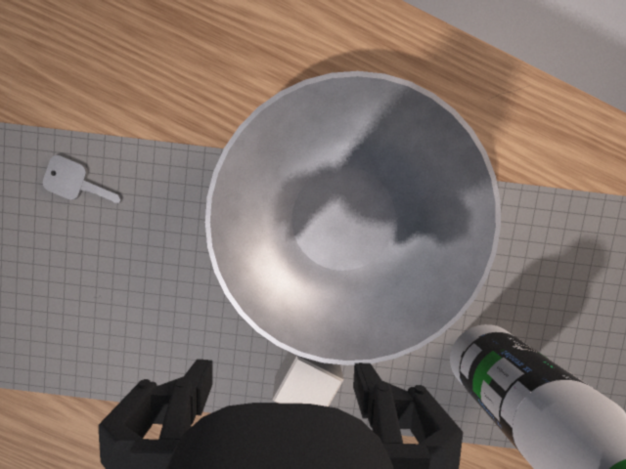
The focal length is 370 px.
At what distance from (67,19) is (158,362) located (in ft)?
0.845

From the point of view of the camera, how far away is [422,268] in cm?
26.4

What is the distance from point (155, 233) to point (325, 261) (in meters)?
0.128

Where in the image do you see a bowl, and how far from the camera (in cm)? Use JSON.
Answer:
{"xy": [353, 218], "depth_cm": 26.9}

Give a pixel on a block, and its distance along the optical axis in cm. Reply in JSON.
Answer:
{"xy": [306, 381], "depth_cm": 24.8}

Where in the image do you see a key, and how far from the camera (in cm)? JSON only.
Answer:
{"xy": [72, 180], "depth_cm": 25.7}

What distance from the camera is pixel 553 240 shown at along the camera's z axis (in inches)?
11.06

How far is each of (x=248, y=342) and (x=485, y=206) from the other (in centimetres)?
19.1

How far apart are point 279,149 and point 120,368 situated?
0.682ft

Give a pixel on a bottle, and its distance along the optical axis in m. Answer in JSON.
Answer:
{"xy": [544, 405], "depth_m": 0.193}

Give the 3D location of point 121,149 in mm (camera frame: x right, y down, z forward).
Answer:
(-139, -62, 260)

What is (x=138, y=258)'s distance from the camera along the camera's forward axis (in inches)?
10.60

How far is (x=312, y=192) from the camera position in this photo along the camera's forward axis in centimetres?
26.5

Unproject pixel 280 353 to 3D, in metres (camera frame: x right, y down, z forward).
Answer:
(-0.025, 0.092, 0.282)

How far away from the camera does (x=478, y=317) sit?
285 millimetres

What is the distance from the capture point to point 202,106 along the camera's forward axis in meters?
0.259

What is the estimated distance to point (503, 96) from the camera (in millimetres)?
268

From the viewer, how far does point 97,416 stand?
0.928 feet
